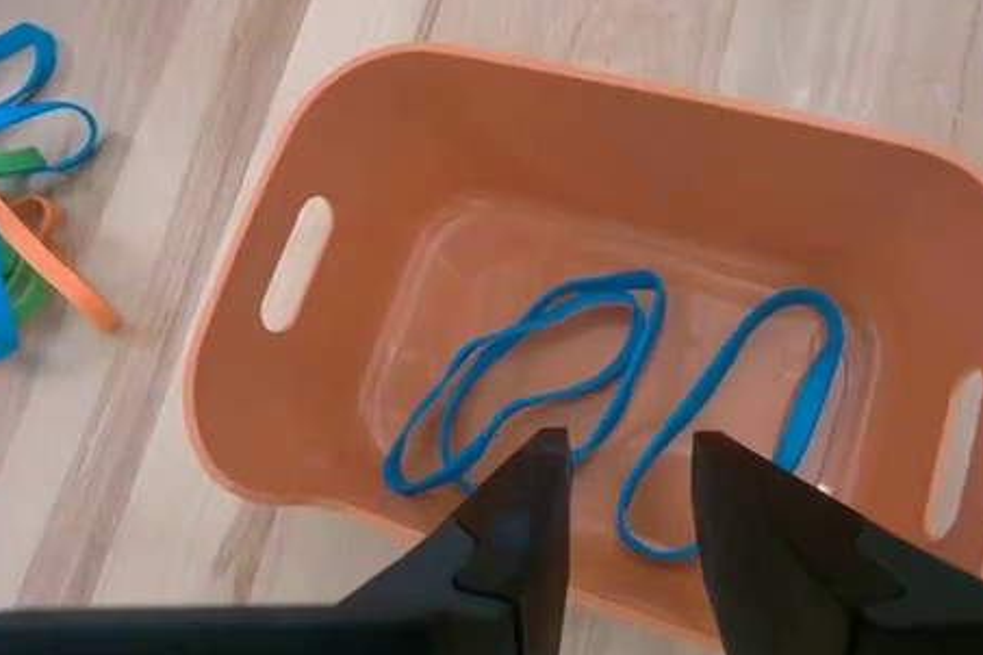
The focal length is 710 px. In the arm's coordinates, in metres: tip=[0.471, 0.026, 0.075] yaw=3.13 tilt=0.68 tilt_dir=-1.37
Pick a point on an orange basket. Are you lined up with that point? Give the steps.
Orange basket: pixel (513, 174)
Where the gripper would land if it went straight down: (657, 501)
Offset right in the image ≈ -0.034 m
Offset up in the image ≈ 0.084 m
Image right, in the arm's axes = (cos(yaw), sin(yaw)) = (cos(3.13), sin(3.13)) = (-1.000, 0.012)
Image up, in the arm's axes = (-sin(yaw), cos(yaw)) = (-0.012, -1.000)
Move = offset right × image right + offset up × image up = -0.034 × (-1.000, 0.012) + 0.084 × (-0.012, -1.000) = (0.033, -0.084) m
Target = tip + move = (0.471, 0.026) + (0.033, -0.084) = (0.504, -0.058) m
Distance to move = √(0.033² + (-0.084)²) = 0.090 m
Lined up (within 0.02 m)? 0.090 ≥ 0.02, so no
